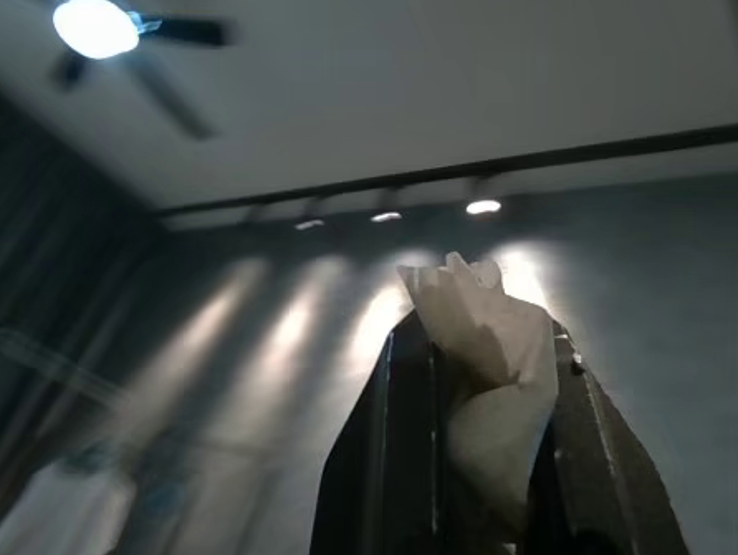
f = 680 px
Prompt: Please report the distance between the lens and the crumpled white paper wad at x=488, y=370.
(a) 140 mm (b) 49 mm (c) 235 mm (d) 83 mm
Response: d

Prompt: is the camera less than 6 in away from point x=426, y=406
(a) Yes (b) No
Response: a

